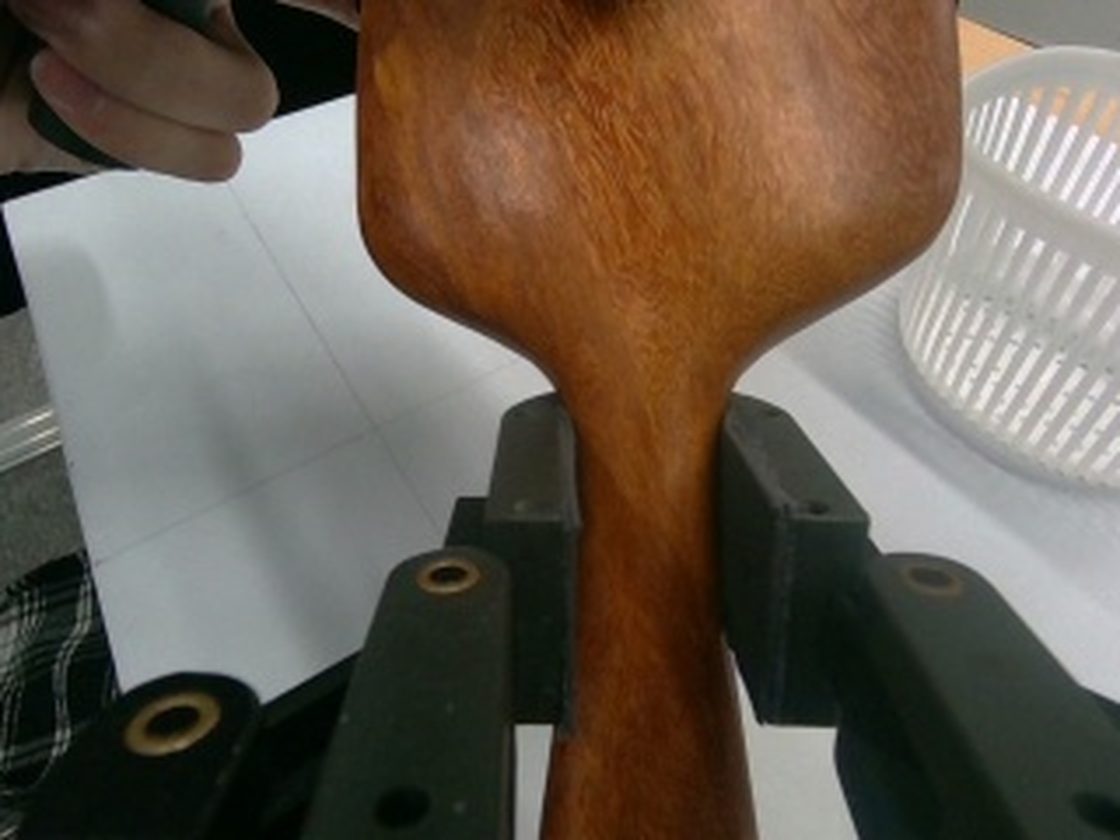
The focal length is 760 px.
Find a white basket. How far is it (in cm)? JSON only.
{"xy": [1107, 302], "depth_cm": 21.1}
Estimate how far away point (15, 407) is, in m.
1.217
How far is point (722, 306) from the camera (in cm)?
8.5
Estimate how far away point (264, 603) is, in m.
0.250
